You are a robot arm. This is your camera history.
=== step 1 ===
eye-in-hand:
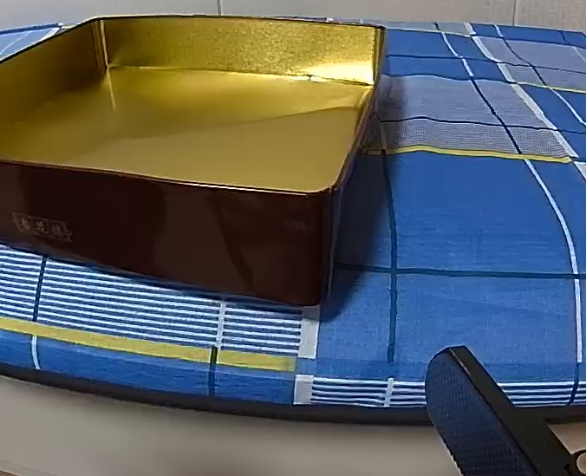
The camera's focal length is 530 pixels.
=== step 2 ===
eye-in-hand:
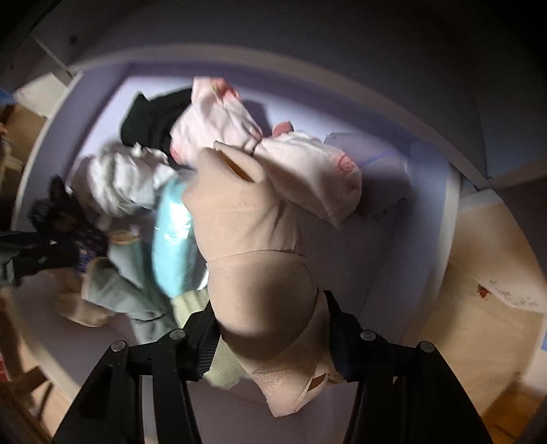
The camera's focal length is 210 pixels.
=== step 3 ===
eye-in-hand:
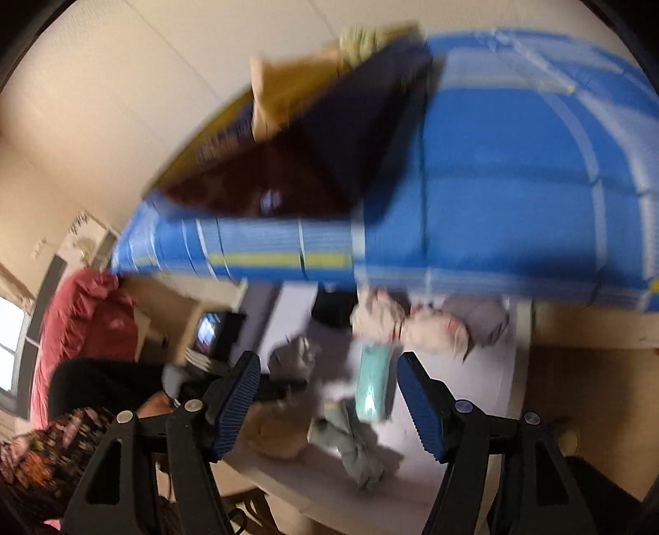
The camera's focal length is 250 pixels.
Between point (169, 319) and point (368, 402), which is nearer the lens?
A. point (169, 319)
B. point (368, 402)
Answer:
B
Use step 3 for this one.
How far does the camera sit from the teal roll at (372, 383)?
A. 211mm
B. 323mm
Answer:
B
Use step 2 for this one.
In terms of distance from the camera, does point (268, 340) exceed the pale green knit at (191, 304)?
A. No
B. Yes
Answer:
A
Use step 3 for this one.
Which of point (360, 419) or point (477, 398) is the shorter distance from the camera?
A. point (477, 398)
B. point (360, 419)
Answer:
A
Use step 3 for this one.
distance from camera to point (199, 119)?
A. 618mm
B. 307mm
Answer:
A
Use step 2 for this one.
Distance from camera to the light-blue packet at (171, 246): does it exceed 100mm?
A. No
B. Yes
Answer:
B
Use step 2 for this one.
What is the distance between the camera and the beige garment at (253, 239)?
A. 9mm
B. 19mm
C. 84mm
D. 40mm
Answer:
C
